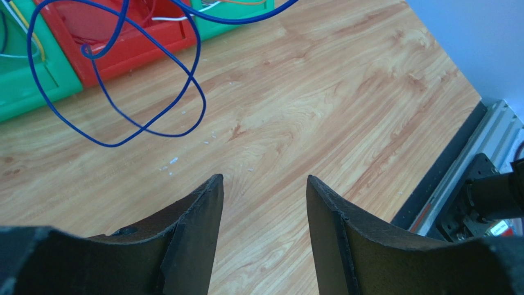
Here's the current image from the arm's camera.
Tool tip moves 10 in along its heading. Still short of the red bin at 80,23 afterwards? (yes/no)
No
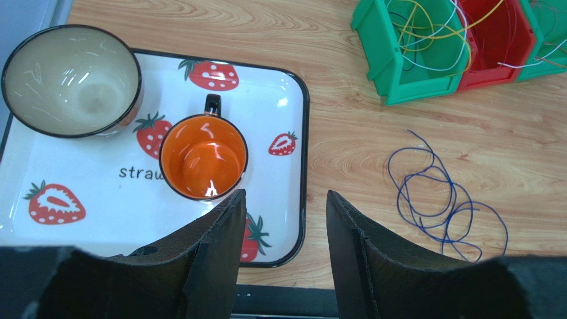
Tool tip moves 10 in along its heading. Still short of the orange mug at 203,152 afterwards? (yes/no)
No
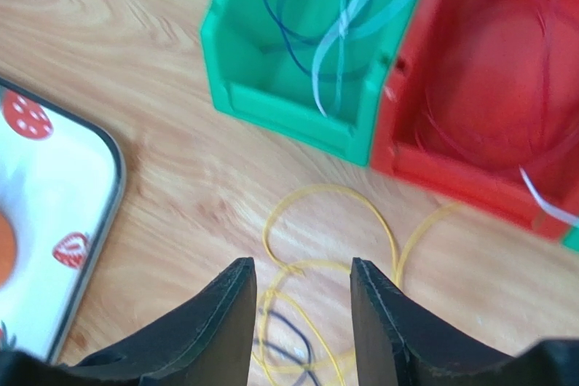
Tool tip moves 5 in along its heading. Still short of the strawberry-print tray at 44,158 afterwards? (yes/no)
Yes
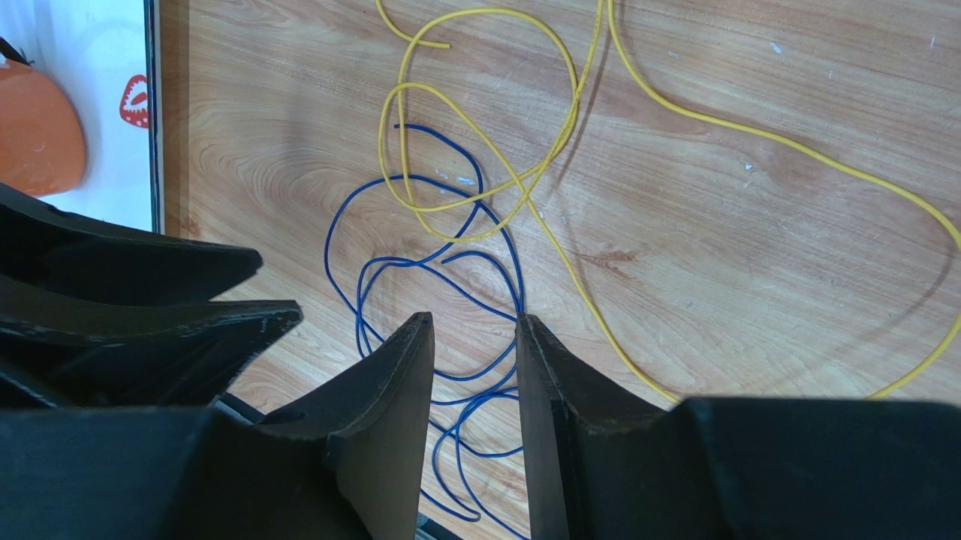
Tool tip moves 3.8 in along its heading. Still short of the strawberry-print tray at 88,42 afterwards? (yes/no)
Yes
